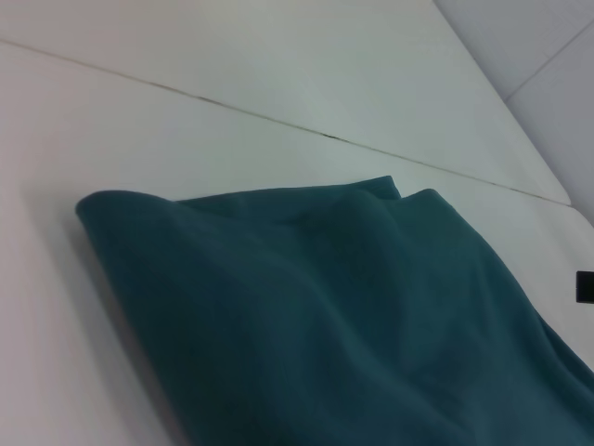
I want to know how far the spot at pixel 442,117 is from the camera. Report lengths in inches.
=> It's about 24.0 inches away.
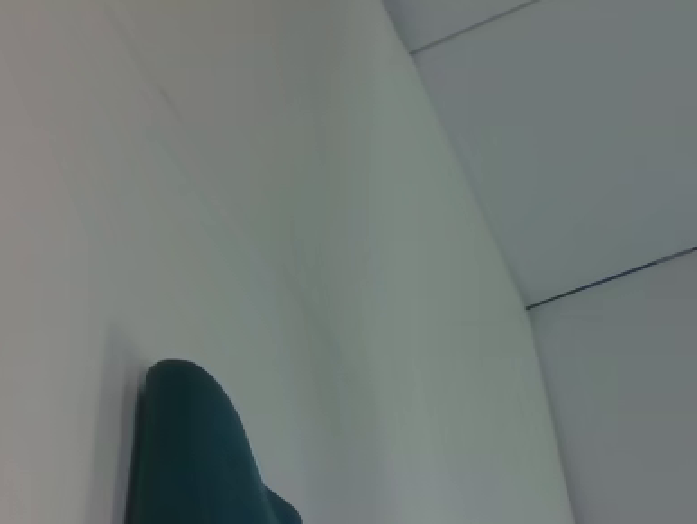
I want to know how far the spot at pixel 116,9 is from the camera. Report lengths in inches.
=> It's about 16.0 inches away.
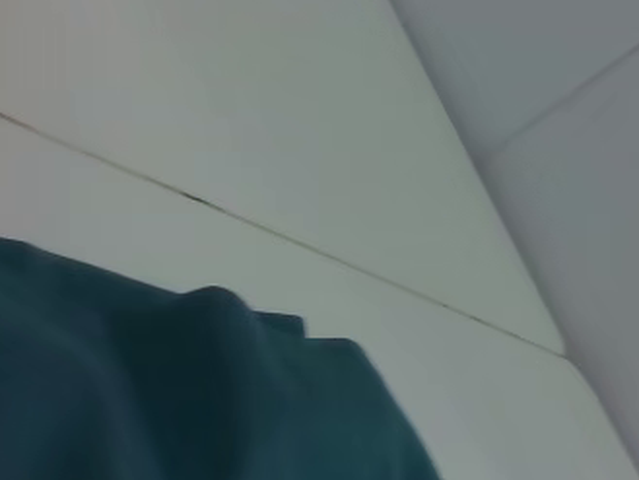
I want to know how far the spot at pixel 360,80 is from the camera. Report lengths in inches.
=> It's about 34.0 inches away.
